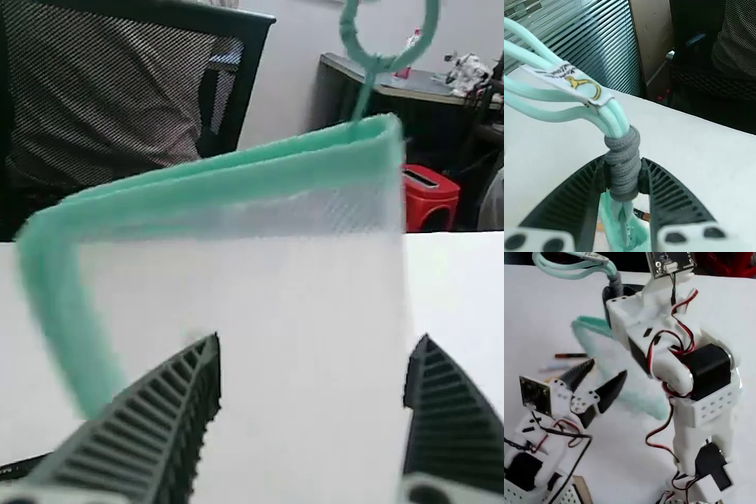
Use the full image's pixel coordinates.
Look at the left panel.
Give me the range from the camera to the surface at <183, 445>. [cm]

9.7 cm or so.

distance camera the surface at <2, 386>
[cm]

Its depth is about 32.7 cm.

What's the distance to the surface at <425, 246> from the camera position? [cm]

The depth is 64.0 cm.

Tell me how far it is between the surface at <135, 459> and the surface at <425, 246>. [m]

~0.610 m

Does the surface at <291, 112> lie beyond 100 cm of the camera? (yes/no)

Yes.

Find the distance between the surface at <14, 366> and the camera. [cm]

The depth is 34.3 cm.

